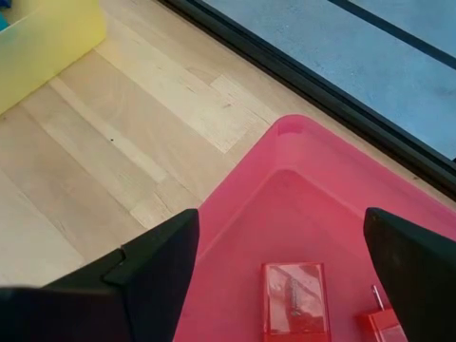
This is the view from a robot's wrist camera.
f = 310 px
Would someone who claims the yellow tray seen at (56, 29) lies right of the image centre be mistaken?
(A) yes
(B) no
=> A
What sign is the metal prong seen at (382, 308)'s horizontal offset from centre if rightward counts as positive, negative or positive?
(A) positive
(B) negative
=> A
